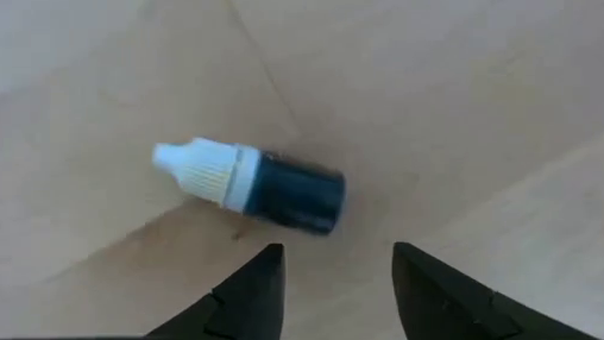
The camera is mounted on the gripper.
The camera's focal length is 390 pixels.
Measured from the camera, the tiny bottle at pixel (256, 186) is 0.097 metres away.
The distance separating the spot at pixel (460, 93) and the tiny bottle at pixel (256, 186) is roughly 0.064 metres.
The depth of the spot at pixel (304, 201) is 0.099 metres.
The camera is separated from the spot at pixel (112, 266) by 0.104 metres.
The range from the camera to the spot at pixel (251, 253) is 0.109 metres.
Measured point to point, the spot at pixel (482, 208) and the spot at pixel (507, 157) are 0.017 metres apart.
